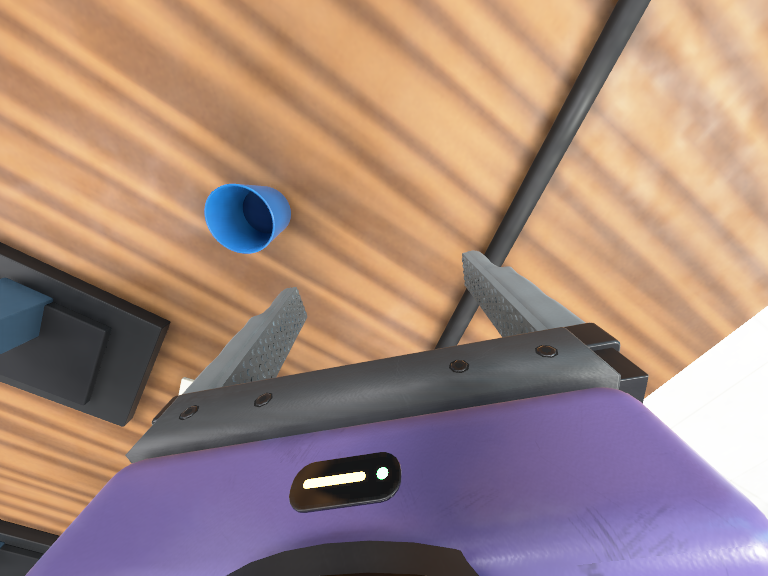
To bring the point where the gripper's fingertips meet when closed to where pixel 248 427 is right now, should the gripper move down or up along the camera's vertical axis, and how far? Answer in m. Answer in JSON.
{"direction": "down", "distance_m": 0.033}

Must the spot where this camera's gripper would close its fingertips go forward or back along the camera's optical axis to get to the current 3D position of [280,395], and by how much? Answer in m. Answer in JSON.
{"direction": "back", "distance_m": 0.115}

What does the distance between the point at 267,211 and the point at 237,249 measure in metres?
0.06

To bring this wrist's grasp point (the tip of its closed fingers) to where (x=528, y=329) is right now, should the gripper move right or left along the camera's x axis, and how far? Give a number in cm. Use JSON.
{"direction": "right", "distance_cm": 5.2}

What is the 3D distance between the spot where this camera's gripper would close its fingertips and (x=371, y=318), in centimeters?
17.2

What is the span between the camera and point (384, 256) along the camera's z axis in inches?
12.62

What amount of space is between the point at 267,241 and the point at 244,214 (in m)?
0.06

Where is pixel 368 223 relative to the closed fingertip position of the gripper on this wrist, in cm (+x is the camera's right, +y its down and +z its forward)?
(-1.5, -7.1, 12.0)

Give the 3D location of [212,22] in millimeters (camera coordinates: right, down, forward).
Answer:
(-148, -229, 237)

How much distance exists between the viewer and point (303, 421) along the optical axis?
0.06 m

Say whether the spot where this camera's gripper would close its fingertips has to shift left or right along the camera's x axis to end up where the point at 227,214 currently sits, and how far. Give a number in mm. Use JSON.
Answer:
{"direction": "left", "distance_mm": 149}

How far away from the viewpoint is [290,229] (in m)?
0.31

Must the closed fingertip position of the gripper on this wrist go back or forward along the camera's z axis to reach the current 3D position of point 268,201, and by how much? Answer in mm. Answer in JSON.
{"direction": "forward", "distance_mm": 53}

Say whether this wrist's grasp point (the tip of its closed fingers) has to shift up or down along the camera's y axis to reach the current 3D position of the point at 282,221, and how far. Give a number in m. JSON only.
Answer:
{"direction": "up", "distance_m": 0.063}

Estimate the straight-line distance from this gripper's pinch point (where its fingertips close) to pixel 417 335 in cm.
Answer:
19.4

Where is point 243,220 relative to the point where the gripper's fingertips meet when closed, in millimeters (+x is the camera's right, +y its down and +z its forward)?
(-146, -70, 104)

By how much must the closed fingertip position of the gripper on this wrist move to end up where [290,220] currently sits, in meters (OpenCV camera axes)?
(-0.101, -0.073, 0.118)

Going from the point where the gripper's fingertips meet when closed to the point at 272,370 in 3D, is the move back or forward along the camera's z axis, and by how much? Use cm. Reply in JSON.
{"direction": "back", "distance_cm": 5.1}

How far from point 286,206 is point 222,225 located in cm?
6.2

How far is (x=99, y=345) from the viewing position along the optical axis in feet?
1.09
